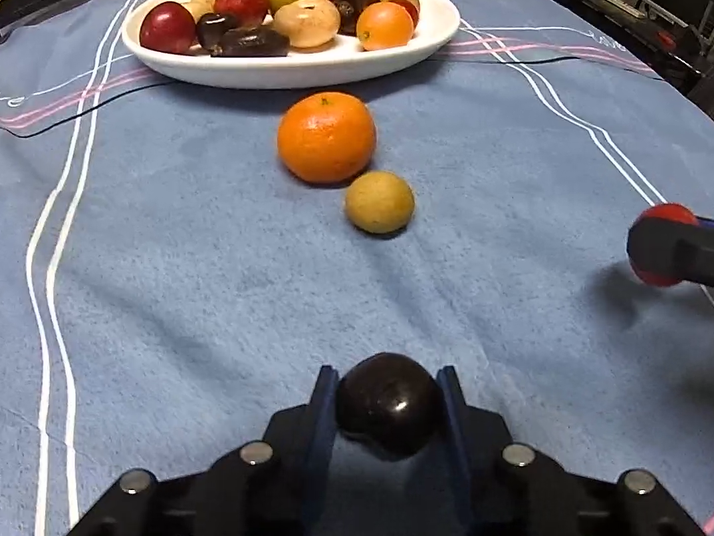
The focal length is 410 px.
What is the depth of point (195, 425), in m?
0.11
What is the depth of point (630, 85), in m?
0.29
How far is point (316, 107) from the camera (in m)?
0.16
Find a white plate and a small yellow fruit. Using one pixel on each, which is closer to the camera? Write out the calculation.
White plate: at (339, 64), depth ~ 19.2 cm
Small yellow fruit: at (379, 200), depth ~ 15.4 cm
Compare the depths: 15.4 < 19.2
Closer to the camera: small yellow fruit
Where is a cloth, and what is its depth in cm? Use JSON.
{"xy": [99, 296], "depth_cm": 12.8}
